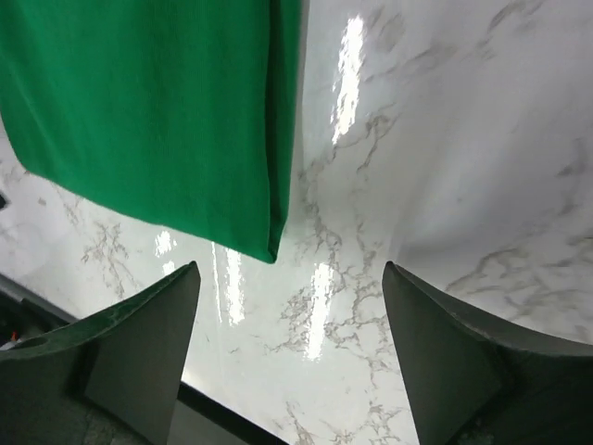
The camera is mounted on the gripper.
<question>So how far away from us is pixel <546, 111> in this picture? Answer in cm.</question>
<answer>It's about 10.5 cm away.</answer>
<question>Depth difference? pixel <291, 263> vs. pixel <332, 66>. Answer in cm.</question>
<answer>Depth difference is 5.5 cm.</answer>
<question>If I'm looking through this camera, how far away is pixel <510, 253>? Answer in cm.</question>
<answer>Close to 12.9 cm.</answer>
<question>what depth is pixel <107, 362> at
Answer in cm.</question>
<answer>Depth: 7.6 cm.</answer>
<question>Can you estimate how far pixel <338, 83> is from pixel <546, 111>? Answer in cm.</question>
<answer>About 6.6 cm, straight-line.</answer>
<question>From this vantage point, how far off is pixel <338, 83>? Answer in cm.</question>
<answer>13.0 cm.</answer>
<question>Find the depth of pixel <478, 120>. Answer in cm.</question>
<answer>Somewhere near 11.5 cm.</answer>
